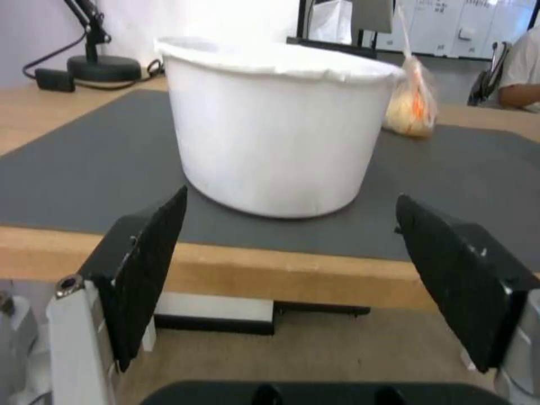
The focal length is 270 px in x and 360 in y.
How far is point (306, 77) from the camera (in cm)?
16.7
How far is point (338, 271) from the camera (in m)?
0.190
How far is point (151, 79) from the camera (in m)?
0.641
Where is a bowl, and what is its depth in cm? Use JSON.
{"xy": [276, 129], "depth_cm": 18.2}
